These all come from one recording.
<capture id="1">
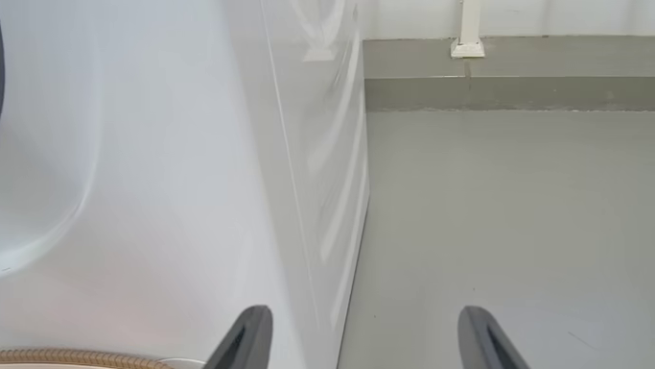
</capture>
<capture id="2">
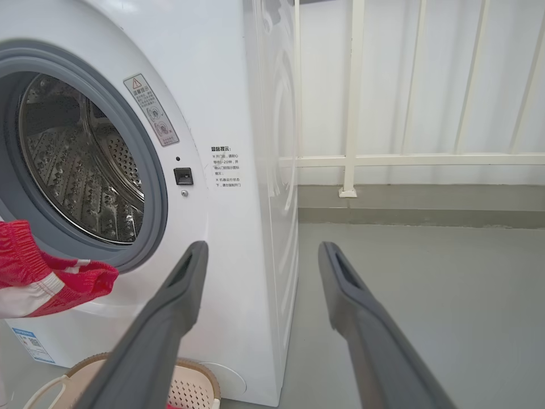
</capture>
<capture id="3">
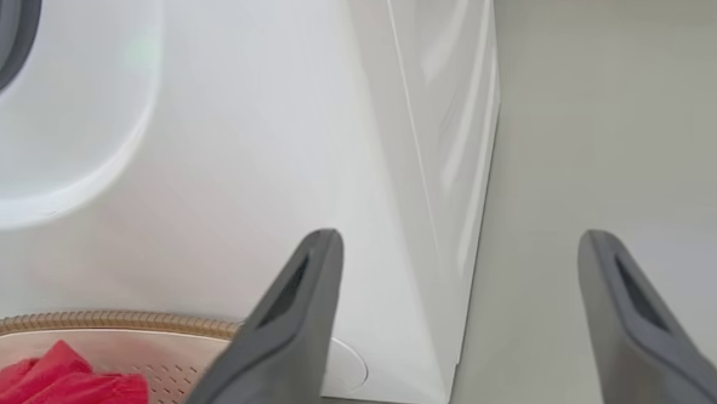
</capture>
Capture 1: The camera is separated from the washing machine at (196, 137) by 24.8 cm.
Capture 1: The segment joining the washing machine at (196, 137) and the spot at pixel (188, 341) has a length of 18.6 cm.
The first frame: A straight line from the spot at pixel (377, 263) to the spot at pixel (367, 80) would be 44.2 cm long.
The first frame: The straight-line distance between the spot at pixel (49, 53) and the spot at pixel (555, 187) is 65.3 cm.
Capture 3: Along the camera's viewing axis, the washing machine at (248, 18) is 23.6 cm out.
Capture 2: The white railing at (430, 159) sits 99.5 cm from the camera.
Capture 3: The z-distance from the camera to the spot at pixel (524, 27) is 78.0 cm.
